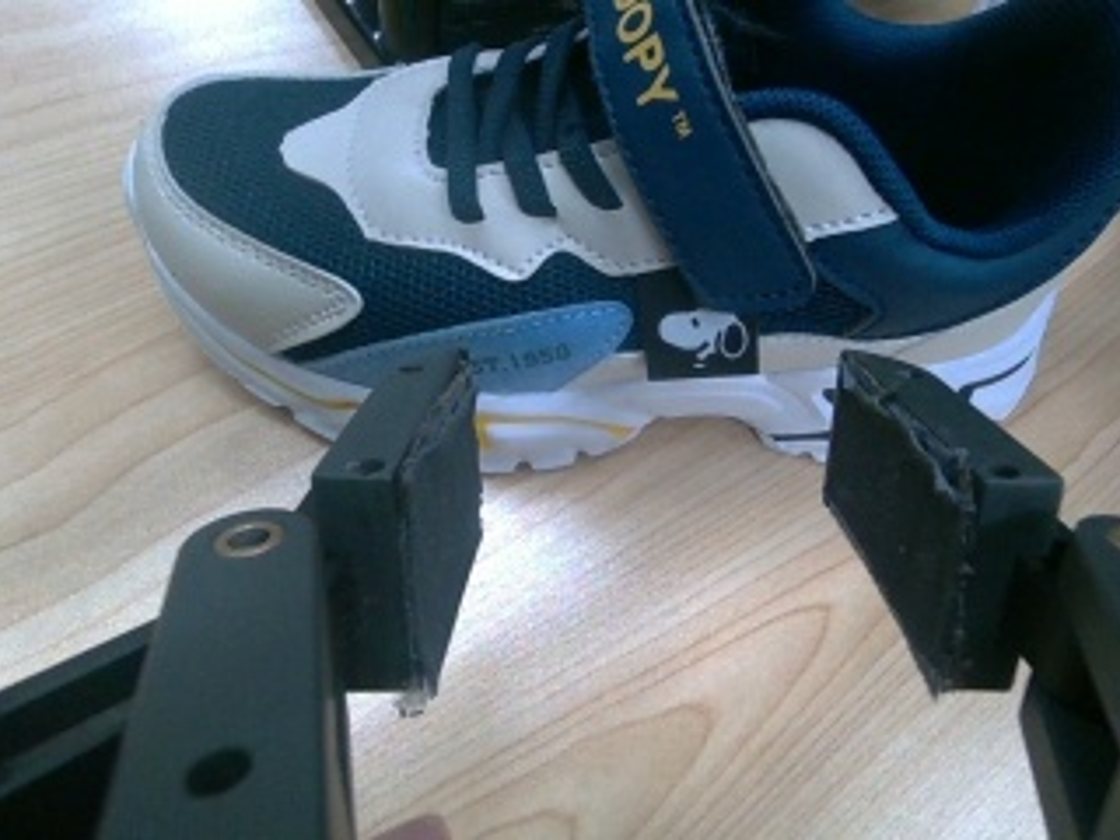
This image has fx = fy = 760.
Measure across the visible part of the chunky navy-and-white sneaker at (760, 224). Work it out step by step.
Physical size: about 18.5 cm
Edges: (152, 255), (1117, 206)
Apparent size = sqrt((1117 - 152)^2 + (255 - 206)^2) = 966 px
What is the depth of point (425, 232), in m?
0.145
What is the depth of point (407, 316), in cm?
14.7
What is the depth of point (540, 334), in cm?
14.7
